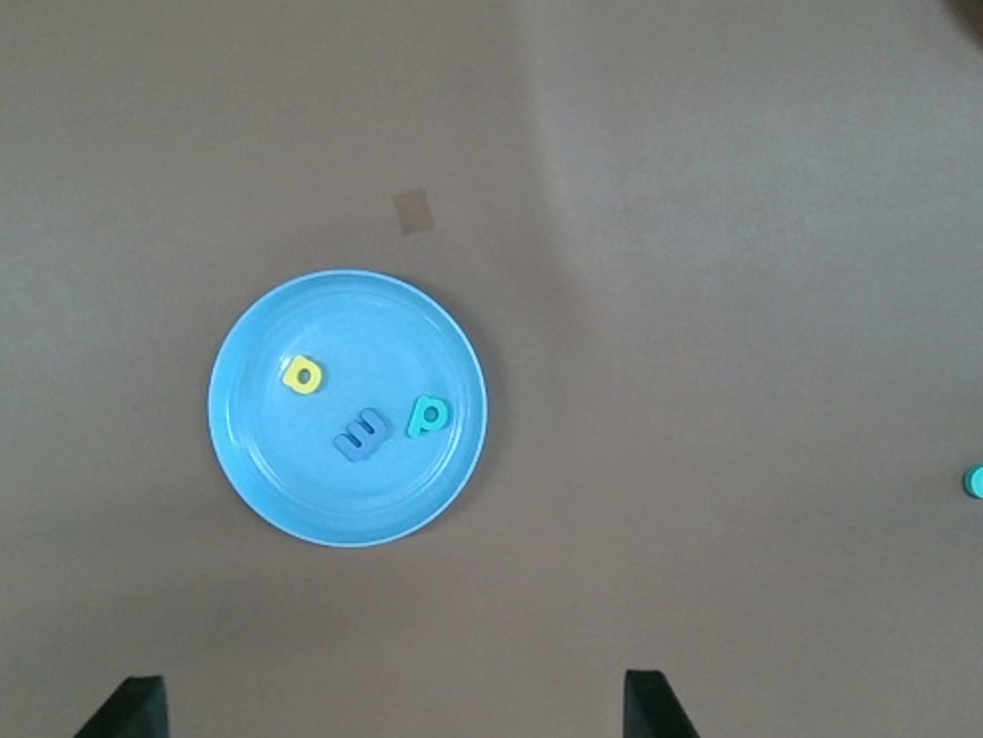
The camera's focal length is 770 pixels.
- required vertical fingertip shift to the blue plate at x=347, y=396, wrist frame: up 2.7 cm
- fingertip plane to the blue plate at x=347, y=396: 40.4 cm
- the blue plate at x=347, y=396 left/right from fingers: left 6.4 cm
